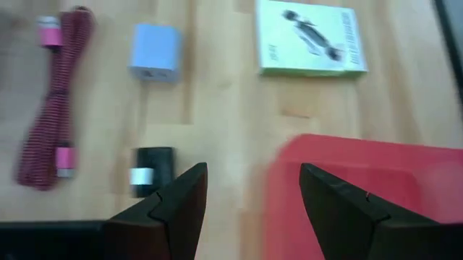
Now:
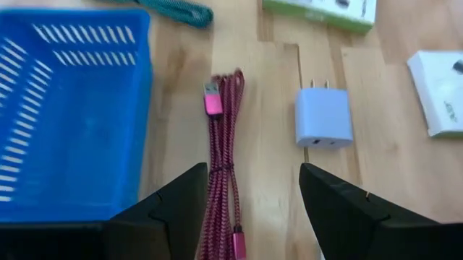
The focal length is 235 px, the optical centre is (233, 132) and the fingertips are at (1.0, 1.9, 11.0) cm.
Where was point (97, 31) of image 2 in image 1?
out of view
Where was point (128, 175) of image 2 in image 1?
out of view
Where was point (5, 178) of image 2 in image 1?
out of view
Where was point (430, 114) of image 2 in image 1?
[259, 54]
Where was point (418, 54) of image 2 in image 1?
[259, 1]
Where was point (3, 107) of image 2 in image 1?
out of view
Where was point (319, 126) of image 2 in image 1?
[146, 57]
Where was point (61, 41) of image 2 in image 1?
out of view
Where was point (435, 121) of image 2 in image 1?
[259, 60]
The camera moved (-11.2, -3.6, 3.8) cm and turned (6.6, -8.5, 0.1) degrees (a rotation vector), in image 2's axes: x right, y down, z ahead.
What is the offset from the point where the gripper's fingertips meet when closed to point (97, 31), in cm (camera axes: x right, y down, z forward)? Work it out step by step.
Match in image 1: out of view, so can't triangulate
Depth by eye ≈ 18.5 cm
Right of the camera ≈ -10.9 cm
Down from the camera ≈ -8.1 cm
Offset = (right, down, depth) − fingertips = (-10.9, -8.1, 18.5) − (1.0, 1.9, 11.0) = (-11.9, -10.0, 7.5) cm
Between the fingers? no
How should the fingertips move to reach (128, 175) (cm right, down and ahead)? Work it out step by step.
Match in image 1: out of view, so can't triangulate
Depth by eye ≈ 14.4 cm
Right of the camera = (x − centre x) × depth / focal length = (128 − 233) × 14.4 / 235 = -6.4 cm
Down from the camera = (y − centre y) × depth / focal length = (175 − 132) × 14.4 / 235 = 2.6 cm
Offset = (right, down, depth) − fingertips = (-6.4, 2.6, 14.4) − (1.0, 1.9, 11.0) = (-7.4, 0.7, 3.4) cm
Between the fingers? no
